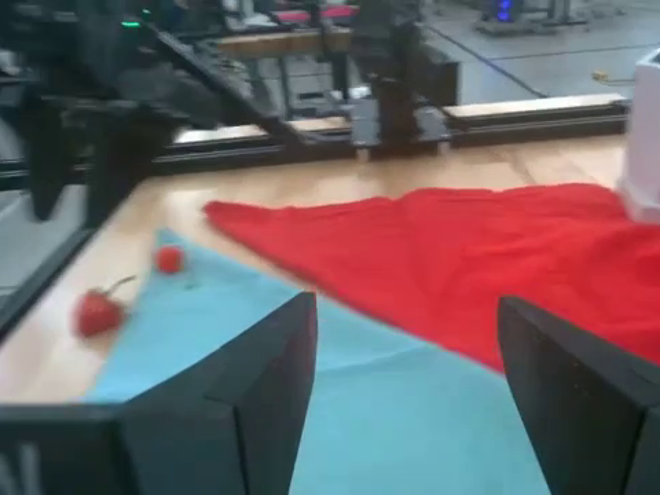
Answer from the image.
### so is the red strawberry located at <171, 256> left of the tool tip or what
yes

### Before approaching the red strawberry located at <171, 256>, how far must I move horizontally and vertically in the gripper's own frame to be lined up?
left 0.185 m, down 0.092 m

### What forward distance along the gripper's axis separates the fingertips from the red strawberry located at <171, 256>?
0.266 m

